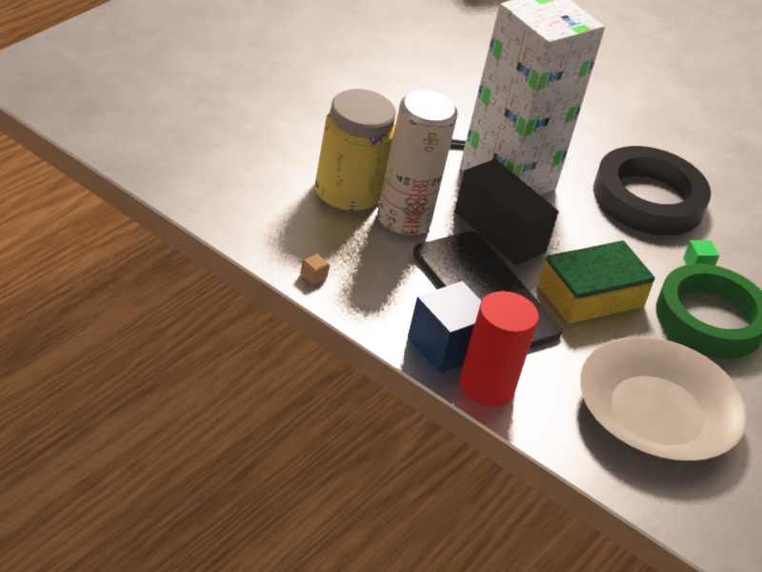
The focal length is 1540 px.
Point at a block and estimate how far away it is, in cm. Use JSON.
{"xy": [701, 253], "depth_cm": 146.7}
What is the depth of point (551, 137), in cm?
148.1
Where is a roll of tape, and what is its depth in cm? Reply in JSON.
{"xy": [646, 210], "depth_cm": 150.2}
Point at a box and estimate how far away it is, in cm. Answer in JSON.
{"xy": [506, 211], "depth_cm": 142.6}
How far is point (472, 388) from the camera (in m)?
1.289
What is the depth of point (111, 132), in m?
1.494
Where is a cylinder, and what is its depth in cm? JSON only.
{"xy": [498, 348], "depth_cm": 125.2}
